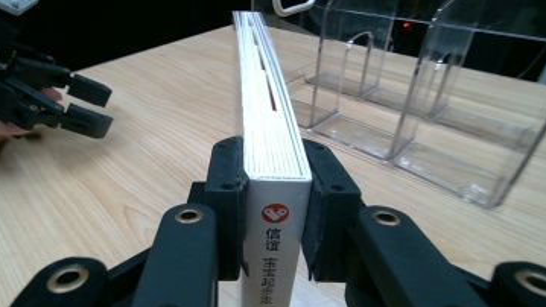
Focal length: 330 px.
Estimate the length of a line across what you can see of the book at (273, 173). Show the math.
Actual size ≈ 1.6 cm
Edges: (246, 174), (311, 172)
Size in pixels = √((311 - 246)² + (174 - 172)²) = 65 px
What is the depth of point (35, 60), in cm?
30.9
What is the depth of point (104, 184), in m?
0.279
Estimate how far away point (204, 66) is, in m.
0.494
